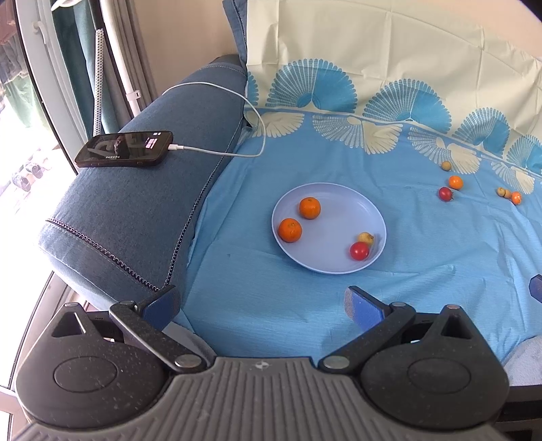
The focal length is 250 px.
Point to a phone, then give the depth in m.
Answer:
[124,148], 0.321 m

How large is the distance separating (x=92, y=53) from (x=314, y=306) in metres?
0.874

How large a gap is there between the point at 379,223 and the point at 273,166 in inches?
10.03

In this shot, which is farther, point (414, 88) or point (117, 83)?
point (117, 83)

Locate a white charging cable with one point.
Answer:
(247, 101)

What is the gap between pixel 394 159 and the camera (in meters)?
0.542

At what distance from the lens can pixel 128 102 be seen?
0.723 m

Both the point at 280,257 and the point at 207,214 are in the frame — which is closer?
the point at 280,257

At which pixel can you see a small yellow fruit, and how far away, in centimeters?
(366, 237), 38.2 centimeters

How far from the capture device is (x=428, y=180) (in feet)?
1.620

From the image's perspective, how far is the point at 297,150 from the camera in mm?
573

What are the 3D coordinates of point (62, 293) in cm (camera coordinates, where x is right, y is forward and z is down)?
(-85.1, 78.8, 28.0)

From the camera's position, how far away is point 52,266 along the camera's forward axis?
24.6 centimetres

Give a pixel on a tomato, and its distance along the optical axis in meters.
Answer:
(445, 193), 0.444 meters

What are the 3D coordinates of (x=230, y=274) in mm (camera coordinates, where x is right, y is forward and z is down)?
(-50, 374, 70)

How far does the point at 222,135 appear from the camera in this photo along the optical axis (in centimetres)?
50.5

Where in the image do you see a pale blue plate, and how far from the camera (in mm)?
(335, 210), 442 mm

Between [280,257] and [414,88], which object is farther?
[414,88]

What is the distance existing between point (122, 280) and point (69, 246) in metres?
0.077

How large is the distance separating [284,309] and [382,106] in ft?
1.982

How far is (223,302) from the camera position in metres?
0.346

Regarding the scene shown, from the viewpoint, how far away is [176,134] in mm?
383

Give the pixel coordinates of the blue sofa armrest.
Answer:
(136, 210)
